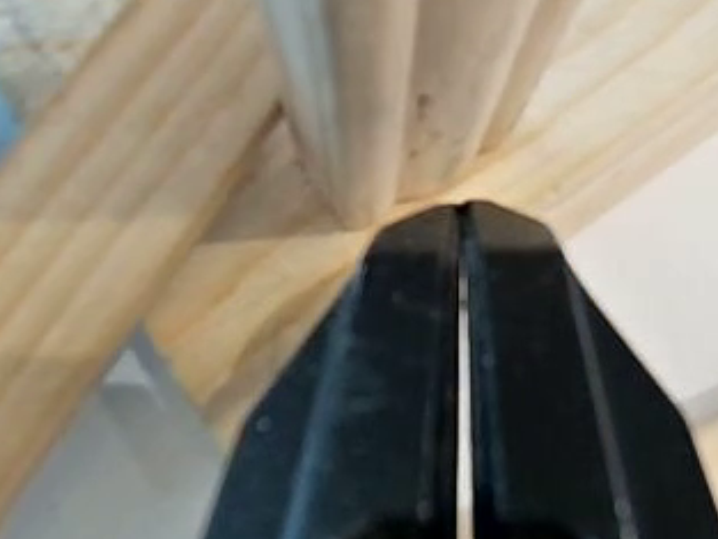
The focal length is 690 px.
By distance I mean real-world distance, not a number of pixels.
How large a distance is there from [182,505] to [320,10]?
87 millimetres

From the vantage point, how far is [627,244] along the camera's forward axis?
0.460ft

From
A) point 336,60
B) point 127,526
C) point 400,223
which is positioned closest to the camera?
point 336,60

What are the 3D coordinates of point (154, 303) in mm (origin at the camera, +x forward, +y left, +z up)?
(107, 30, -5)

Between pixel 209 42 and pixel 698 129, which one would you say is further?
pixel 698 129

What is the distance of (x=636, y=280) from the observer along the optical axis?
0.448 ft

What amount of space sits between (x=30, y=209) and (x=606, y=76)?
0.101 meters

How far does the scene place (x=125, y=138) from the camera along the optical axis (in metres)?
0.104

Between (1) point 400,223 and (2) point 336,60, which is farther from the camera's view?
(1) point 400,223

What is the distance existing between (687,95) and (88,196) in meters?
0.108

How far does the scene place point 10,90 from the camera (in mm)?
125

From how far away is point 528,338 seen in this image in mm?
70

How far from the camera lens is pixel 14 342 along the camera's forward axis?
0.099 m

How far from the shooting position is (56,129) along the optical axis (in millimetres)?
104

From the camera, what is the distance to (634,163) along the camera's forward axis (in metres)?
0.127

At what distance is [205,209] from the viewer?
0.104 m

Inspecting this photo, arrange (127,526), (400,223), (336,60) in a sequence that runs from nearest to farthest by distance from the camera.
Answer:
(336,60) < (400,223) < (127,526)

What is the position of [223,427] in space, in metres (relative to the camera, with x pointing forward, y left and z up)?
(0.102, 0.018, -0.022)

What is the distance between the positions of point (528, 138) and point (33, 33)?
92 millimetres

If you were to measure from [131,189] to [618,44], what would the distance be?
96mm

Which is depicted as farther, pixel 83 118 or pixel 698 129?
pixel 698 129

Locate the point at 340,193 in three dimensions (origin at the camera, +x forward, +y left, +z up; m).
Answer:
(0.103, 0.003, 0.011)

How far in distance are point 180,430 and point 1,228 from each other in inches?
1.74
